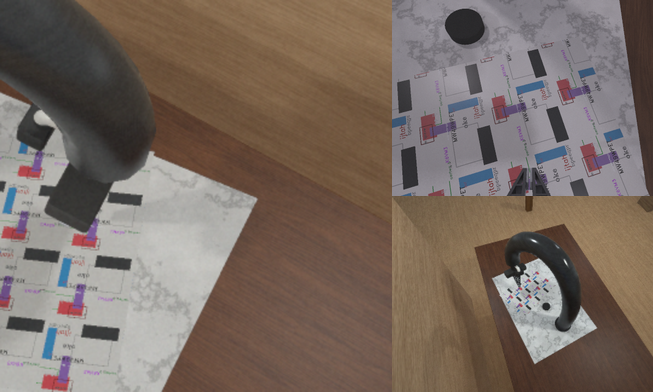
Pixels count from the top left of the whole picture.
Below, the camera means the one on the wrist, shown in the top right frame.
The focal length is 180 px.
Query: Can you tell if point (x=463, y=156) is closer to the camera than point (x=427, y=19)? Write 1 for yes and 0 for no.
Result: 1
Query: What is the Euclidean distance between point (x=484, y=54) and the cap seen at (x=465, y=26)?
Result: The actual distance between point (x=484, y=54) and the cap seen at (x=465, y=26) is close to 42 mm.
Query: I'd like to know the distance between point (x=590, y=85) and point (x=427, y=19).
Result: Measured in 3D, the distance from point (x=590, y=85) to point (x=427, y=19) is 235 mm.
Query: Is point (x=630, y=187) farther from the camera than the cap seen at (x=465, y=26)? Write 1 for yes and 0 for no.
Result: 0
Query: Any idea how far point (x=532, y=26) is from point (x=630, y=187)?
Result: From point (x=532, y=26) to point (x=630, y=187) it is 224 mm.
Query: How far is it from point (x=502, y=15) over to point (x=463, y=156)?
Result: A straight line from point (x=502, y=15) to point (x=463, y=156) would be 189 mm long.
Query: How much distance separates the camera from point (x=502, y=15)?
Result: Relative to the camera, point (x=502, y=15) sits at a depth of 250 mm.
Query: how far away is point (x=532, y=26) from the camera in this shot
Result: The depth of point (x=532, y=26) is 243 mm.
